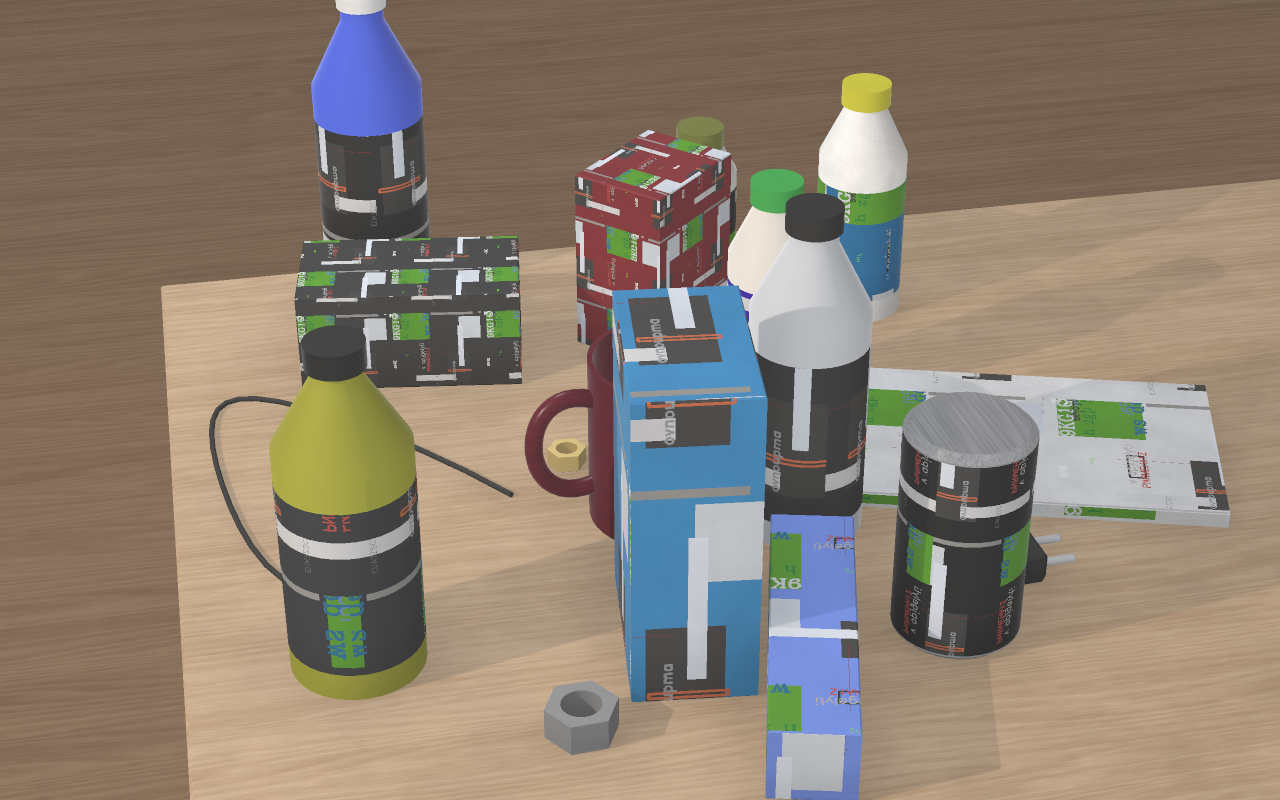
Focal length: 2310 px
(1) Need the closer of the book at 1082,444 and the bottle at 348,527 to the camera. Answer in JSON.
Solution: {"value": "bottle"}
(2) Estimate how far the book at 1082,444 lies from point 386,75 in the physical scene. (Unit: inches) Answer in JSON.
Solution: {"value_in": 18.4}
(3) The box at 688,491 is how far from the camera? (Unit: inches) Answer in JSON.
Solution: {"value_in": 42.2}
(4) From the camera, how far is point 471,302? (Unit: inches) Answer in JSON.
Solution: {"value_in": 53.6}
(5) Which object, point 256,261 or point 386,75, has more distance to the camera? Answer in JSON.
Solution: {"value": "point 256,261"}
(6) Estimate the camera's range to point 648,682. (Unit: inches) Answer in JSON.
Solution: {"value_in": 44.4}
